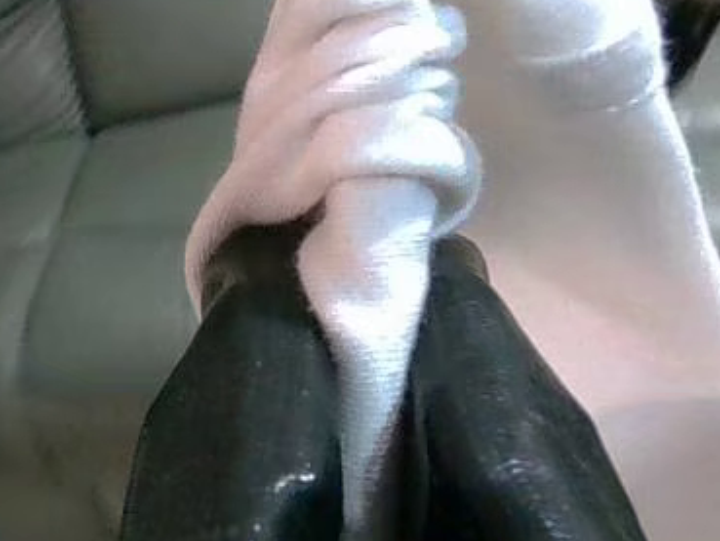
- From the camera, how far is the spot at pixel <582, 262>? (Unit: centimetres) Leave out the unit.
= 10.9
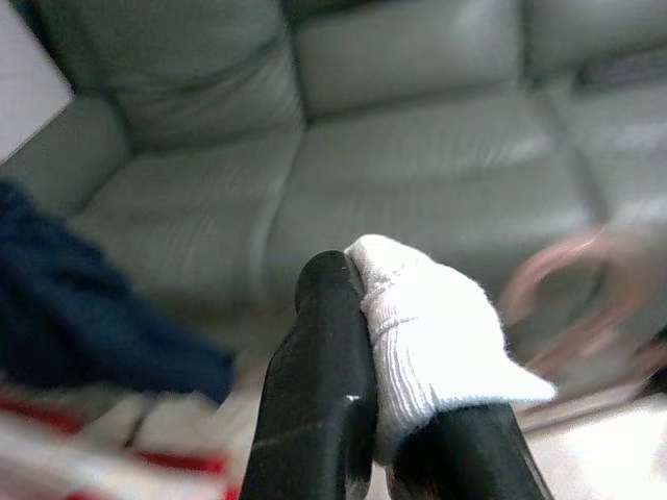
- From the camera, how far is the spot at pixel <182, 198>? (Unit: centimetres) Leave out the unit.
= 89.4
